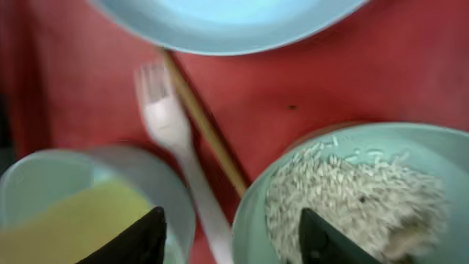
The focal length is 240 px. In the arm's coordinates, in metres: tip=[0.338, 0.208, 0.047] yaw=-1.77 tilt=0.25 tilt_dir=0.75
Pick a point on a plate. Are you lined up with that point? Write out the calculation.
Plate: pixel (223, 28)
Spot straight below the gripper: (251, 162)
Gap right in the image: about -0.015 m
Gap up in the image: about 0.078 m
Image right, in the arm's axes = (cos(yaw), sin(yaw)) = (cos(-1.77), sin(-1.77)) = (-0.198, -0.980)
Image up, in the arm's axes = (-sin(yaw), cos(yaw)) = (0.980, -0.198)
Move = gap right * image right + gap up * image up = -0.015 * (-0.198, -0.980) + 0.078 * (0.980, -0.198) = (0.079, -0.001) m
Goal = tip + move = (0.338, 0.208) + (0.079, -0.001) = (0.417, 0.207) m
Distance to move = sqrt(0.079^2 + (-0.001)^2) = 0.079 m
Lined up (within 0.02 m)? 0.079 >= 0.02, so no
